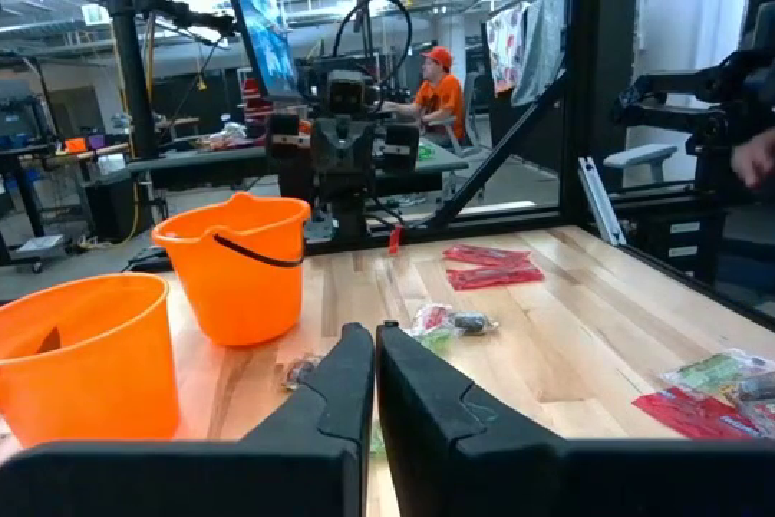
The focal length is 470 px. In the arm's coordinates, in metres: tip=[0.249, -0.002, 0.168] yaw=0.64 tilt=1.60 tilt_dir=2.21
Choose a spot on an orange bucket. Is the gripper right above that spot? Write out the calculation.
Orange bucket: pixel (66, 354)
Spot straight below the gripper: below the image
Gap right in the image ≈ -0.185 m
Gap up in the image ≈ 0.157 m
Image right, in the arm's axes = (cos(yaw), sin(yaw)) = (cos(0.64), sin(0.64)) = (0.802, 0.597)
Image up, in the arm's axes = (-sin(yaw), cos(yaw)) = (-0.597, 0.802)
Move = gap right · image right + gap up · image up = -0.185 · (0.802, 0.597) + 0.157 · (-0.597, 0.802) = (-0.242, 0.015) m
Goal = tip + move = (0.249, -0.002) + (-0.242, 0.015) = (0.007, 0.013) m
Length of the move = √((-0.242)² + 0.015²) = 0.242 m
Lined up (within 0.02 m)? 0.242 ≥ 0.02, so no
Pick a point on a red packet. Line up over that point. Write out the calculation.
Red packet: pixel (705, 418)
Spot straight below the gripper: below the image
Gap right in the image ≈ 0.230 m
Gap up in the image ≈ 0.173 m
Image right, in the arm's axes = (cos(yaw), sin(yaw)) = (cos(0.64), sin(0.64)) = (0.802, 0.597)
Image up, in the arm's axes = (-sin(yaw), cos(yaw)) = (-0.597, 0.802)
Move = gap right · image right + gap up · image up = 0.230 · (0.802, 0.597) + 0.173 · (-0.597, 0.802) = (0.081, 0.276) m
Goal = tip + move = (0.249, -0.002) + (0.081, 0.276) = (0.330, 0.274) m
Length of the move = √(0.081² + 0.276²) = 0.288 m
Lined up already (within 0.02 m)? 0.288 ≥ 0.02, so no
